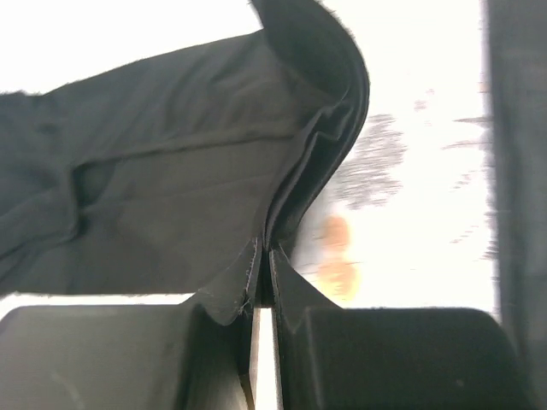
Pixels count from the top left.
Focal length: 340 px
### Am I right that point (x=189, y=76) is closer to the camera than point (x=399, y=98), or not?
No.

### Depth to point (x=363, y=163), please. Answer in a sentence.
Along the camera's viewing axis, point (x=363, y=163) is 277mm out.

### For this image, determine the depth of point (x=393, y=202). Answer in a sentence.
The scene depth at point (x=393, y=202) is 269mm.

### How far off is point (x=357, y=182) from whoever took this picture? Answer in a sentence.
The depth of point (x=357, y=182) is 278mm.

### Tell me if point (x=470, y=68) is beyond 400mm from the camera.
No.

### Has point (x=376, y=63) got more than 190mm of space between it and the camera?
Yes.

